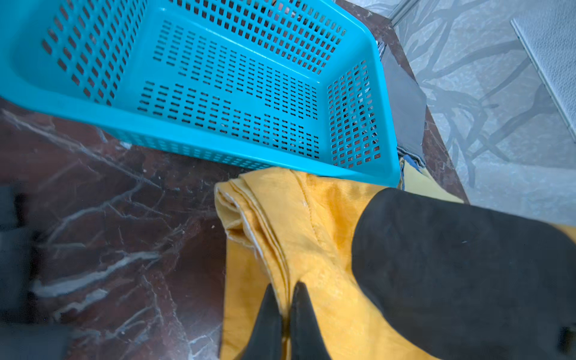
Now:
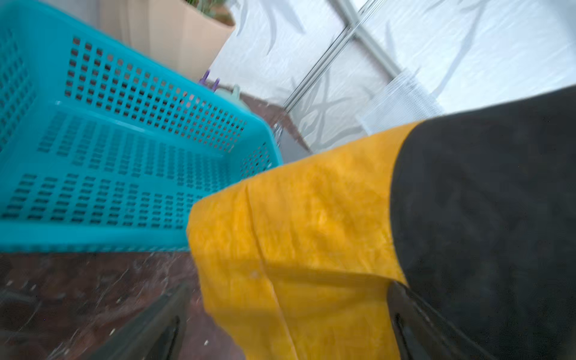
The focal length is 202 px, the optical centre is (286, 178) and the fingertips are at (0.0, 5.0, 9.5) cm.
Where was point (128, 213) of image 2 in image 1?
[223, 128]
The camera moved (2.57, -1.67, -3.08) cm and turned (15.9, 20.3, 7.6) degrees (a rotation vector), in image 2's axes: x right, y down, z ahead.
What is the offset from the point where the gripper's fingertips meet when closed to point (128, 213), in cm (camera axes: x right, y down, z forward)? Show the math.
In image 1: (223, 128)
Lens distortion: small, but non-square pixels can throw off triangulation
Depth by eye ≈ 25.9 cm
Right of the camera ≈ -20.4 cm
Down from the camera ≈ 4.2 cm
From the fingertips = (right, down, depth) - fingertips = (-20.4, 4.2, 25.9) - (0.0, 5.0, 9.5) = (-20.4, -0.8, 16.4) cm
Would the fingertips close on that exact spot? no
